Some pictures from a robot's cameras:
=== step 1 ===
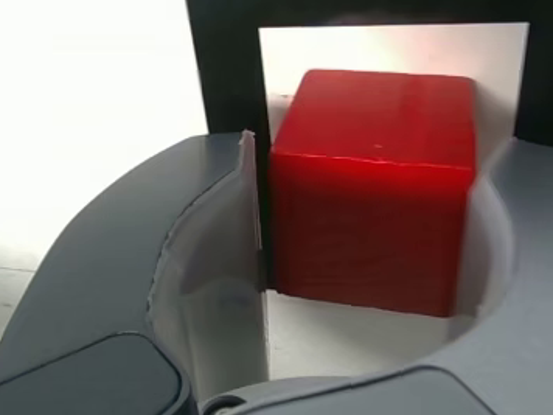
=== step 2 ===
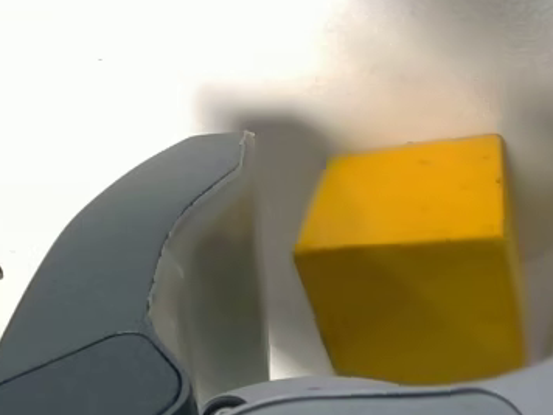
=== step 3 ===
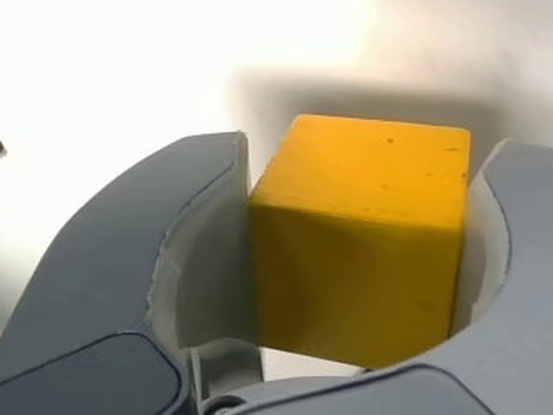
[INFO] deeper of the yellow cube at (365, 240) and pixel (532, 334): yellow cube at (365, 240)
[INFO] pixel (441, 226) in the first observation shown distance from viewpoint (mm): 115
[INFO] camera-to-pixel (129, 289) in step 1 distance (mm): 81
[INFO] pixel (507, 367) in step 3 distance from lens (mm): 63
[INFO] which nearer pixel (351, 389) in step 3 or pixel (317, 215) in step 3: pixel (351, 389) in step 3
